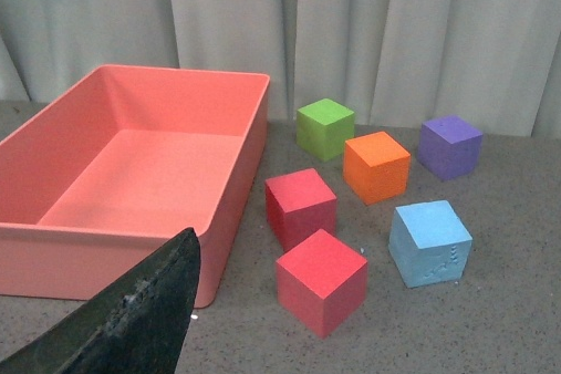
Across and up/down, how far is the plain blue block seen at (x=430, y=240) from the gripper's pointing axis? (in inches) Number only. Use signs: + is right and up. 3, -8
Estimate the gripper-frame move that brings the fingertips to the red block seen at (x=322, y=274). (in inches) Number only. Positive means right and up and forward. -1, -8, 8
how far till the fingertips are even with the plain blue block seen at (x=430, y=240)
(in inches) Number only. 10
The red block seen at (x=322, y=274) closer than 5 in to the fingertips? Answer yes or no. no
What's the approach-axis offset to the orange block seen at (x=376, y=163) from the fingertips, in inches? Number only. 15
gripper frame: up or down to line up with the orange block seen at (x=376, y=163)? down
